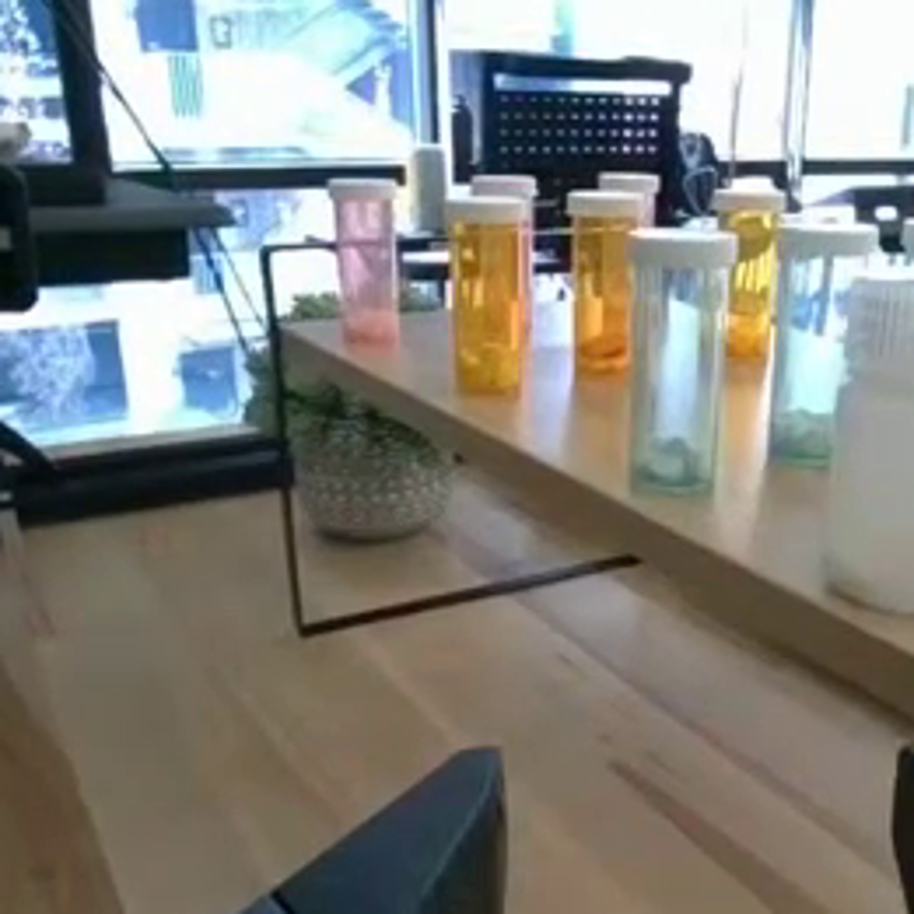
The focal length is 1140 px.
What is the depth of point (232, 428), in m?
0.812
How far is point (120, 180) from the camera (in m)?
1.164
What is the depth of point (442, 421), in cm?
35.8
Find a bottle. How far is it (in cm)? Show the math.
Pixel: (677, 330)
Edge pixels: (632, 358), (723, 358)
Size in the image = 723 - 632 = 91 px
True size ~ 2.2 cm
Distance from the camera = focal length * true size / size in the image = 1140 * 2.2 / 91 = 27.6 cm
